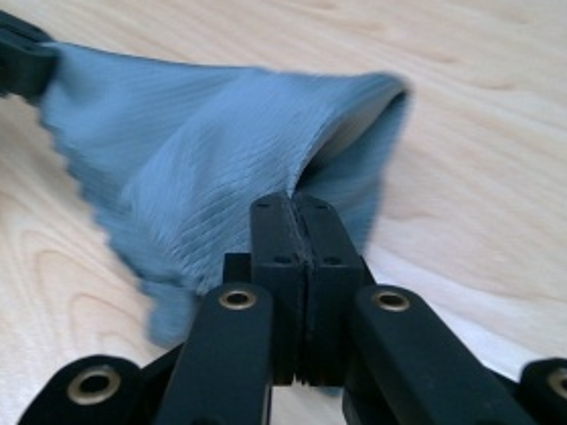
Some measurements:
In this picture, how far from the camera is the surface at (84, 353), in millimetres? ~158 mm
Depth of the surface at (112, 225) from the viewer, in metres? ~0.183 m
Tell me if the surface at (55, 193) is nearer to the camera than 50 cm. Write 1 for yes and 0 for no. 1
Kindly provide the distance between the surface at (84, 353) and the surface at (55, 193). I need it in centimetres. ~8.3 cm
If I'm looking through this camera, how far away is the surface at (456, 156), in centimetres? ~20.9 cm
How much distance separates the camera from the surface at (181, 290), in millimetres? ~163 mm
